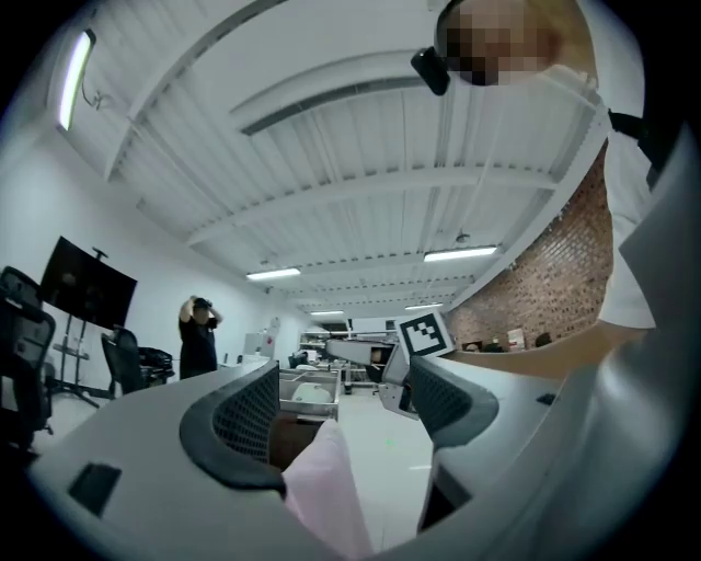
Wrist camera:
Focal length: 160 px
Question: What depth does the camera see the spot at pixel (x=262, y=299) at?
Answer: 4.32 metres

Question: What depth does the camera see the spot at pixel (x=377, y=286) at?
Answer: 4.63 metres

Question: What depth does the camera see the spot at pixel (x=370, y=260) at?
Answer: 3.27 metres

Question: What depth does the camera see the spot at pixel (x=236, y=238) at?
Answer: 2.52 metres

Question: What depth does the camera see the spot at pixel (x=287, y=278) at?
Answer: 4.12 metres

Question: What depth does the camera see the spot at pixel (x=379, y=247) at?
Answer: 2.92 metres

